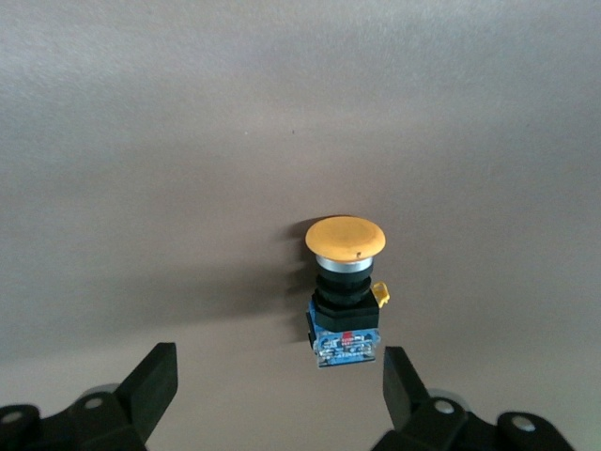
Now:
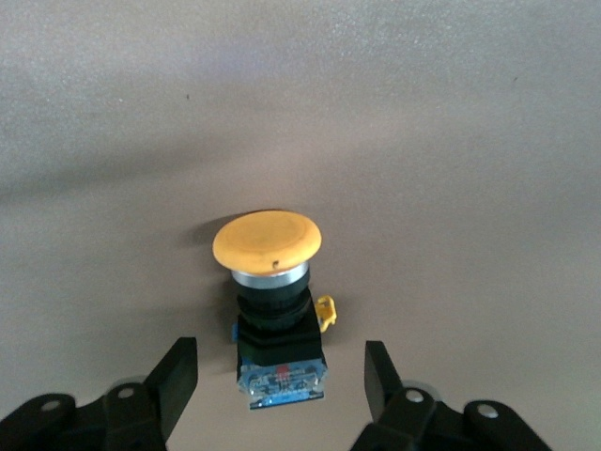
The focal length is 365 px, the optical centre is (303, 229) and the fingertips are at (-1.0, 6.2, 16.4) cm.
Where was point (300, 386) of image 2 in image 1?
[358, 350]
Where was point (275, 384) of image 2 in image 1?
[341, 347]
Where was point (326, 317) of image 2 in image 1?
[381, 297]
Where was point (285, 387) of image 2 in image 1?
[348, 350]
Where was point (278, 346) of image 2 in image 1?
[346, 317]
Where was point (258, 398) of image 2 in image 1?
[326, 358]
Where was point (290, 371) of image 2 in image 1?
[353, 337]
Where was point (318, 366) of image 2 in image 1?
[374, 335]
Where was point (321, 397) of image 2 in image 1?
[372, 360]
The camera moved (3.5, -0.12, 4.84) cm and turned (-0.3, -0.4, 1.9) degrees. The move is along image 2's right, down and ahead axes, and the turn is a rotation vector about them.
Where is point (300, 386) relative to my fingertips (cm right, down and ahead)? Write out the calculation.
Same point in image 1: (358, 350)
Lens distortion: small
Without the rotation = (358, 350) rotated by (0.3, 0.4, -1.9) degrees = (364, 346)
Shift in x = 364 − 300 = 64 px
Pixels from centre = 364 − 303 = 61 px
Depth = (focal length × move right − pixels from centre × move ahead) ÷ shift = (365 × 3.5 − 61 × 4.84) ÷ 64 = (1277.5 − 295.24) ÷ 64 = 982.26 ÷ 64 = 15.3 cm
Right of the camera = (x − centre x) × depth ÷ focal length = (300 − 303) × 15.3 ÷ 365 = -0.1 cm
Down from the camera = (y − centre y) × depth ÷ focal length = (386 − 229) × 15.3 ÷ 365 = 6.6 cm
Offset = (right, down, depth) − fingertips = (-0.1, 6.6, 15.3) − (-1.0, 6.2, 16.4) = (0.9, 0.4, -1.1) cm
Would the fingertips close on that exact spot? yes
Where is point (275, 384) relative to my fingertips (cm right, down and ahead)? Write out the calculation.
Same point in image 1: (341, 347)
Lens distortion: small
Without the rotation = (341, 347) rotated by (0.3, 0.4, -1.9) degrees = (347, 344)
Shift in x = 347 − 275 = 72 px
Pixels from centre = 347 − 303 = 44 px
Depth = (focal length × move right − pixels from centre × move ahead) ÷ shift = (365 × 3.5 − 44 × 4.84) ÷ 72 = (1277.5 − 212.96) ÷ 72 = 1064.54 ÷ 72 = 14.8 cm
Right of the camera = (x − centre x) × depth ÷ focal length = (275 − 303) × 14.8 ÷ 365 = -1.1 cm
Down from the camera = (y − centre y) × depth ÷ focal length = (384 − 229) × 14.8 ÷ 365 = 6.3 cm
Offset = (right, down, depth) − fingertips = (-1.1, 6.3, 14.8) − (-1.0, 6.2, 16.4) = (-0.1, 0.1, -1.6) cm
Would the fingertips close on that exact spot? yes
